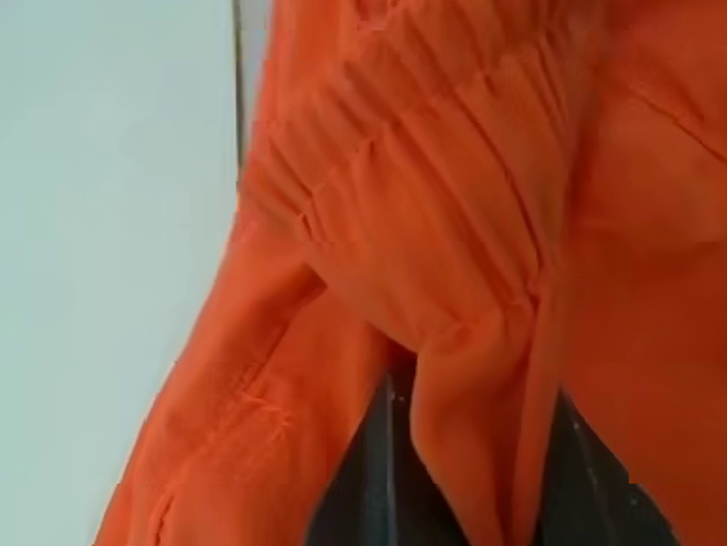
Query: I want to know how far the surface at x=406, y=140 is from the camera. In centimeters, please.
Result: 7.0cm.
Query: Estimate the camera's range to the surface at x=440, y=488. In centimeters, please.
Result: 6.4cm.
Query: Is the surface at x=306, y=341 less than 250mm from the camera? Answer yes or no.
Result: Yes.
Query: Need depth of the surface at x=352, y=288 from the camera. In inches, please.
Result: 2.9in.
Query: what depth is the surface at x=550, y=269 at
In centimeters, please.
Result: 6.6cm.
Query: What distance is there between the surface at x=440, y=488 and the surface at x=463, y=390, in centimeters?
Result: 0.9cm.
